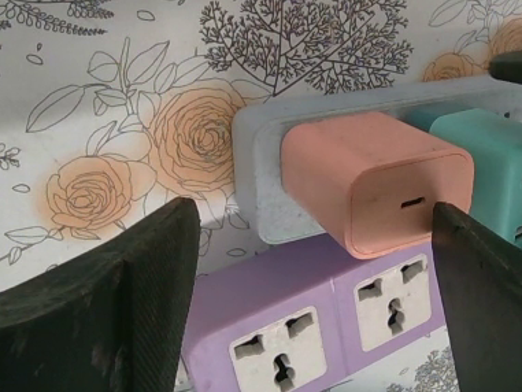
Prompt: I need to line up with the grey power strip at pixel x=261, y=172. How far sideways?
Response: Left: 16 millimetres.

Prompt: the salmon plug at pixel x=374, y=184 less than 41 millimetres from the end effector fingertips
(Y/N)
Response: Y.

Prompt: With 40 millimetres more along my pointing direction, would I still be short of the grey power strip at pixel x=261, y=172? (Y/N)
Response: N.

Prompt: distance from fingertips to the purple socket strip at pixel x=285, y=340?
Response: Approximately 67 millimetres.

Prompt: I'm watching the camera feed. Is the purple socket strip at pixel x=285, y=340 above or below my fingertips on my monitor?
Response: Below.

